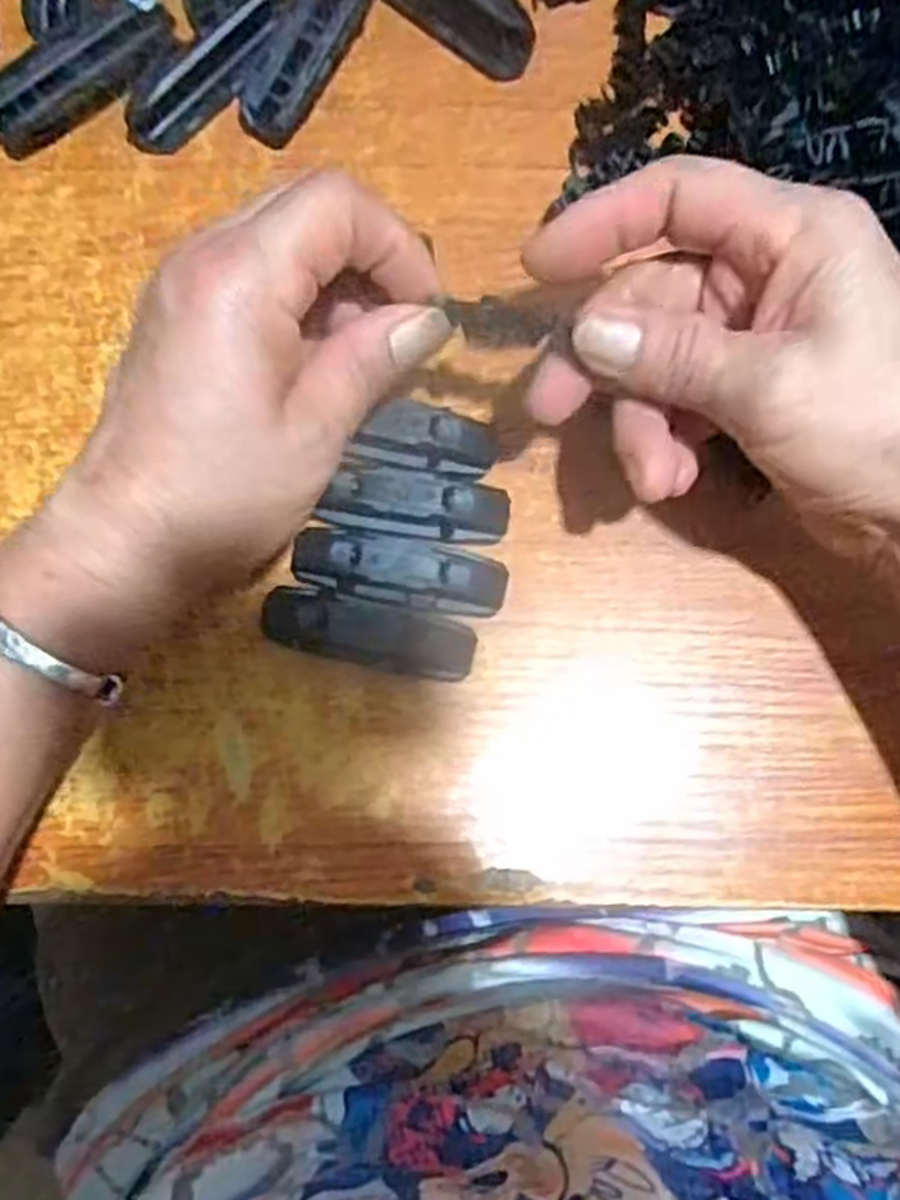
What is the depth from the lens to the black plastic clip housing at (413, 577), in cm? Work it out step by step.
Opposite edges: (295, 547), (506, 593)
Real span across the view ≈ 7.4 cm
Span in pixels = sqrt((506 - 295)^2 + (593 - 547)^2) = 216 px
Focal length ≈ 950 px
Distance = focal length * real span / span in pixels = 950 * 7.4 / 216 = 32.5 cm
